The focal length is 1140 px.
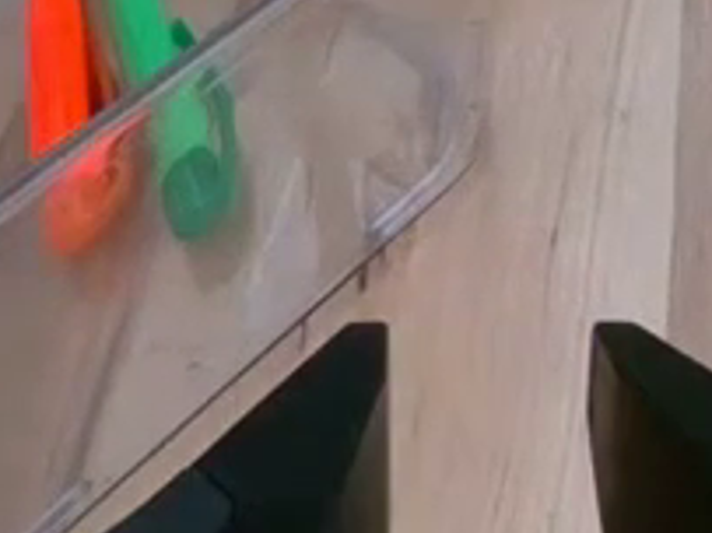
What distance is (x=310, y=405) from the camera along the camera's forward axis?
3.40 inches

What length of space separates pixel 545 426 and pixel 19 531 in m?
0.085

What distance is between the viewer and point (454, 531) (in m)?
0.173

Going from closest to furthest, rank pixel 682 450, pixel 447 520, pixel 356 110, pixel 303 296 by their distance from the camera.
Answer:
1. pixel 682 450
2. pixel 447 520
3. pixel 303 296
4. pixel 356 110

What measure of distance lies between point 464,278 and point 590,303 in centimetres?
2.2

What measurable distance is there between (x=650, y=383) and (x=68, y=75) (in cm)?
16.9

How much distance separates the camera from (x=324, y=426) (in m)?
0.082

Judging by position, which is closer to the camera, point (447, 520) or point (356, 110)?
point (447, 520)

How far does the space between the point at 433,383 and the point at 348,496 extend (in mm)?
115

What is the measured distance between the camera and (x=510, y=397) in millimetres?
184

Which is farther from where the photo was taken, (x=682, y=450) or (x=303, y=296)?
(x=303, y=296)

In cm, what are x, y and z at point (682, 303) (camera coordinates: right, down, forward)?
(5.5, 0.6, 18.9)

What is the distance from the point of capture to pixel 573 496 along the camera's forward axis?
0.569 ft

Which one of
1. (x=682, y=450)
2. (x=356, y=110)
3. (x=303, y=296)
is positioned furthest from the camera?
(x=356, y=110)

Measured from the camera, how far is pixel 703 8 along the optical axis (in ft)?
0.743

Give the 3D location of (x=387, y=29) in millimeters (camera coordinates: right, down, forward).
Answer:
(7, -50, 237)

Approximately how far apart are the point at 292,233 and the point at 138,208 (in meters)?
0.031

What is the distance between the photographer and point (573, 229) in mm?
201

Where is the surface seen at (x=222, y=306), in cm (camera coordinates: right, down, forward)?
(-2.3, 0.7, 20.3)

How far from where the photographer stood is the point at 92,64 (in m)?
0.236

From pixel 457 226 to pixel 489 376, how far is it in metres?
0.031

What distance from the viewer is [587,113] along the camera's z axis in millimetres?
215
